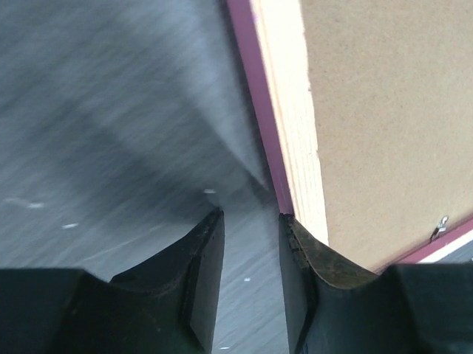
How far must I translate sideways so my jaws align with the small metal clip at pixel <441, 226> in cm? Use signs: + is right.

14.9

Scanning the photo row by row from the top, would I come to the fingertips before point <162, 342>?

yes

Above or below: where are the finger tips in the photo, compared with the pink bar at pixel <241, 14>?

below

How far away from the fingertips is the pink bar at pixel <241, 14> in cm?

8.5

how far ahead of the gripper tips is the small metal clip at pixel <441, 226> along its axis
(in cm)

5.0

